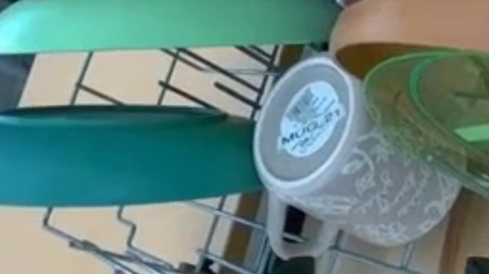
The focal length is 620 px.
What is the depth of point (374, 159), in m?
0.335
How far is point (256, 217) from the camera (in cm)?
56.1
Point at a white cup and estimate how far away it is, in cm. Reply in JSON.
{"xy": [340, 156], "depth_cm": 32.7}
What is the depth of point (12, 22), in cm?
34.6
